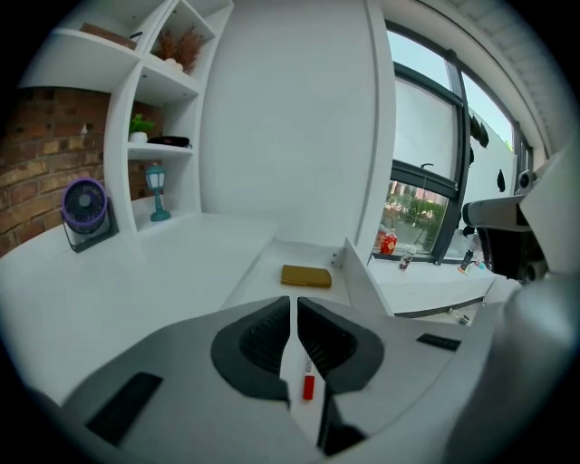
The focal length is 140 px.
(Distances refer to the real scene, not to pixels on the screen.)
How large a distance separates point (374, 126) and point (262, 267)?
0.76 metres

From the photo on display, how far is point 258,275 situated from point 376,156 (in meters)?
0.68

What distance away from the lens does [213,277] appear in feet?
0.67

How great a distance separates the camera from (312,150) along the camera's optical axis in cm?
53.5

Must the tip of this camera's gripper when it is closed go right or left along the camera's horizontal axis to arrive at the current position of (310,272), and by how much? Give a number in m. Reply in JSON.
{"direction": "right", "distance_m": 0.050}

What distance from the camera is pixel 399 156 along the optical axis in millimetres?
712

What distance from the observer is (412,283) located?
0.71 m

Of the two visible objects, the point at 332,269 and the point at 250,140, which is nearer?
the point at 332,269

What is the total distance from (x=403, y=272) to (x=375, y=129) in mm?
961

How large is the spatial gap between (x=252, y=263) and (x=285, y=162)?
1.522 feet

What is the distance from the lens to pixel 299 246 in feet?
1.55

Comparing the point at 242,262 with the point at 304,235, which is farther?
the point at 304,235

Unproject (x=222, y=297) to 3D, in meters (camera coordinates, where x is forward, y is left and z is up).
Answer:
(0.172, 0.099, -0.099)

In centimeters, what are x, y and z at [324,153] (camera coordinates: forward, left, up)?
(53.6, -14.2, 32.5)

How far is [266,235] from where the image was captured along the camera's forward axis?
0.40 meters

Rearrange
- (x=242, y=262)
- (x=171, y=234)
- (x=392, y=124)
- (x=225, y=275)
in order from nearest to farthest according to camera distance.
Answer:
(x=225, y=275) < (x=242, y=262) < (x=171, y=234) < (x=392, y=124)

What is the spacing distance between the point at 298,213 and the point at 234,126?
504 mm

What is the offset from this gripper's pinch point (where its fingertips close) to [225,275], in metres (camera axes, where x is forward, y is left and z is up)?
(0.106, 0.123, -0.026)

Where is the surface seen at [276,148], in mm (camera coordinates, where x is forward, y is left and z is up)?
(537, 64, 349)

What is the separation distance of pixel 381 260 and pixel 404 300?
0.35m

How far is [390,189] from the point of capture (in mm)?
851

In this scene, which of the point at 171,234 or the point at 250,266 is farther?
the point at 171,234

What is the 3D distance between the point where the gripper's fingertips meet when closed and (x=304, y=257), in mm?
374

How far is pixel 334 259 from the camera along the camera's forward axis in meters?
0.47

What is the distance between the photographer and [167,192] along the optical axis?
0.49m

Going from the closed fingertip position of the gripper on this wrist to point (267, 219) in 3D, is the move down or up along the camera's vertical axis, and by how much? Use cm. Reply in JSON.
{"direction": "up", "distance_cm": 9.8}

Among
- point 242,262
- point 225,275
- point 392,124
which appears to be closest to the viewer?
point 225,275
